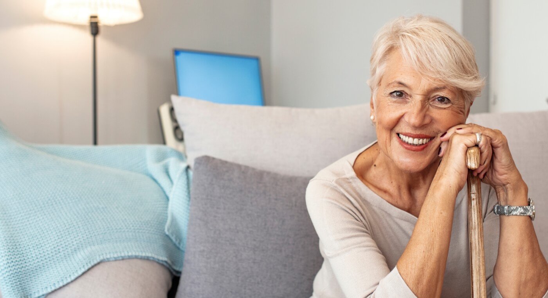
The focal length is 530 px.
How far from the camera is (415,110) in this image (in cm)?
115

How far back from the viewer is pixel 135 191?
5.09 ft

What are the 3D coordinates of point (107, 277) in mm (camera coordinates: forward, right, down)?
(1326, -414, 320)

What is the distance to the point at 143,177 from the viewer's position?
5.36ft

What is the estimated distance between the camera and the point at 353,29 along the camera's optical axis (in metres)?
3.41

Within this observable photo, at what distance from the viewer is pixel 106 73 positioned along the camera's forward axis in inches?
107

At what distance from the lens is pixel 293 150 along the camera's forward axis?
63.3 inches

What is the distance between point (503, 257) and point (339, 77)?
247 centimetres

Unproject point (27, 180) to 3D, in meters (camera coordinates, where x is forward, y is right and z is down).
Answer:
(1.39, -0.64, 0.08)

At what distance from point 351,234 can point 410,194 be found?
259mm

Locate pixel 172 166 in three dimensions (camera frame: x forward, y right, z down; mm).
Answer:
(1670, -320, 55)

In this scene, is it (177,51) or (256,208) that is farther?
(177,51)

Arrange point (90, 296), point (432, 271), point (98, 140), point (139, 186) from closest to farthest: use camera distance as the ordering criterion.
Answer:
point (432, 271) → point (90, 296) → point (139, 186) → point (98, 140)

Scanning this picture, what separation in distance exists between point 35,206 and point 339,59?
251 cm

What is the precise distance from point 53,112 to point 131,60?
0.55 m

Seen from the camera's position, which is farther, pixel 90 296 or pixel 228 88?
pixel 228 88

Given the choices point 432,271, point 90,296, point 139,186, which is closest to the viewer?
point 432,271

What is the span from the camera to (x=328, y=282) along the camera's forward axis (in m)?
1.27

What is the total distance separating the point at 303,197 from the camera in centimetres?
146

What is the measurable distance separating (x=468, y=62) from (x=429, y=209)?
332 millimetres

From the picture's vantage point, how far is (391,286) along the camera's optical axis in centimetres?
102

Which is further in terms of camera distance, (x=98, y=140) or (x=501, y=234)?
(x=98, y=140)

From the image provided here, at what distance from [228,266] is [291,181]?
0.96 ft
